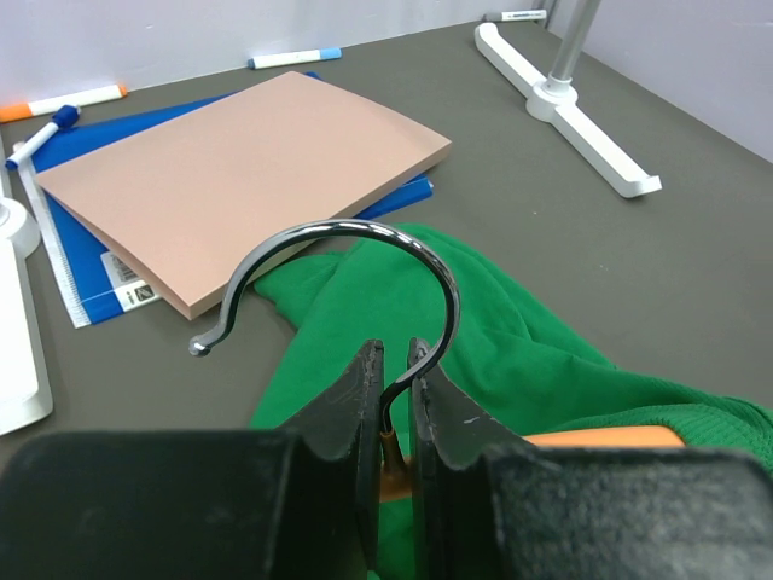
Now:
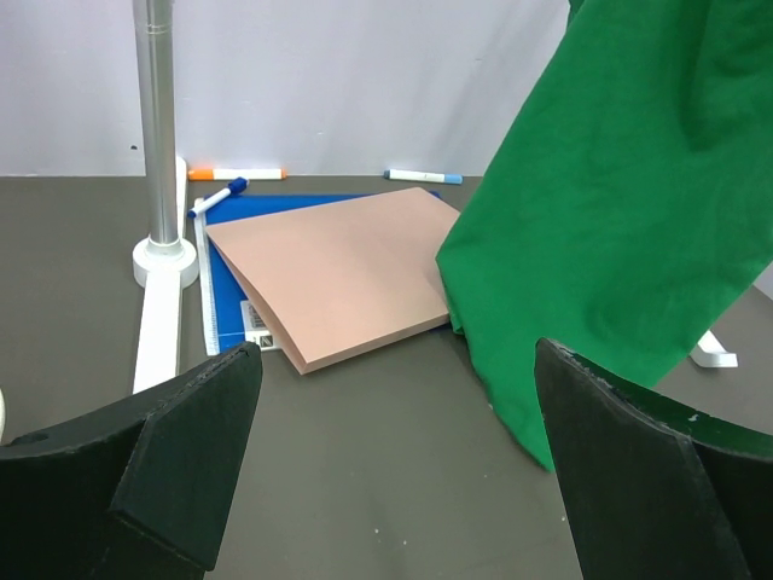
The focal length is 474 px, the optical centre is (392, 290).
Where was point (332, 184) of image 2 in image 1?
[188, 90]
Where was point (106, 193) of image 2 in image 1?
out of view
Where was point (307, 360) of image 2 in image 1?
[189, 302]
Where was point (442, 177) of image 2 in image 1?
[317, 53]
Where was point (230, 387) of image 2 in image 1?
on the gripper
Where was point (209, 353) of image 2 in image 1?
[77, 325]
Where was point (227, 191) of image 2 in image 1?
[53, 126]
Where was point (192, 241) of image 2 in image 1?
[19, 197]
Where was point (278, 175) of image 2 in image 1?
[116, 94]
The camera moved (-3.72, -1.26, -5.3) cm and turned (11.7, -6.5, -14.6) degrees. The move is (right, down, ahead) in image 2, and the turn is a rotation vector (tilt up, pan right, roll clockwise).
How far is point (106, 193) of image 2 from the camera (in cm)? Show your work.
In image 1: out of view, so can't triangulate
Depth by eye ≈ 54.1 cm
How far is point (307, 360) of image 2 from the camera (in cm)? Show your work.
In image 1: (189, 302)
Lens distortion: small
Without the rotation = (189, 302) rotated by (-11.7, 6.5, 14.6) degrees = (238, 353)
Shift in x = 238 − 307 = -69 px
Pixels from centre = 238 − 392 = -154 px
Depth = (focal length × move right − pixels from centre × move ahead) ÷ shift = (474 × (-3.72) − (-154) × (-5.3)) ÷ (-69) = (-1763.28 − 816.2) ÷ (-69) = -2579.48 ÷ (-69) = 37.4 cm
